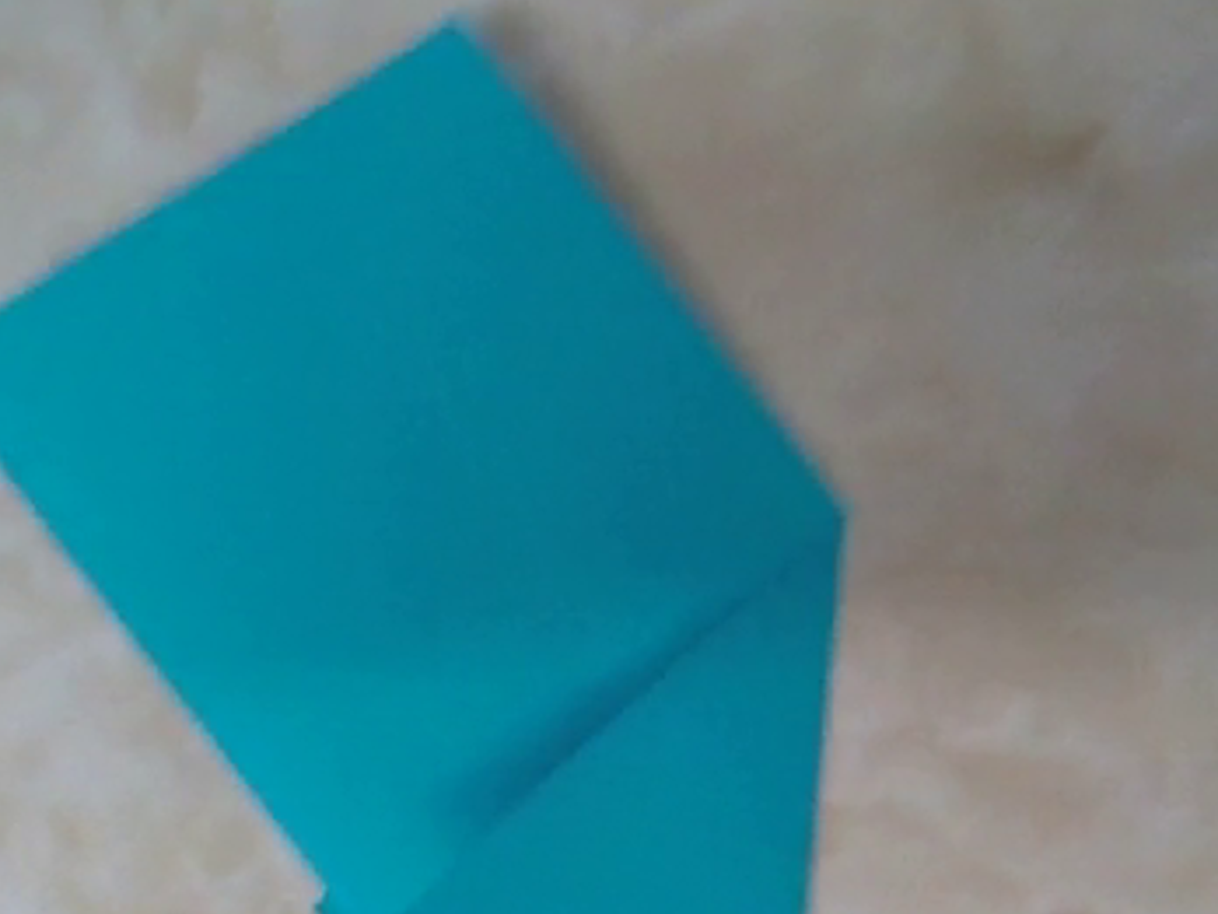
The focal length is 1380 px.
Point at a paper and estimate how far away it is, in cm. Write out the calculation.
Position in the image: (435, 502)
Opposite edges: (323, 884), (839, 510)
Size in the image = sqrt((839 - 323)**2 + (884 - 510)**2) = 637 px
True size ~ 9.5 cm
Distance = focal length * true size / size in the image = 1380 * 9.5 / 637 = 20.6 cm
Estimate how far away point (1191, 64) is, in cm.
20.6
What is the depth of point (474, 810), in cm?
20.2
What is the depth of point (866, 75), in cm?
21.6
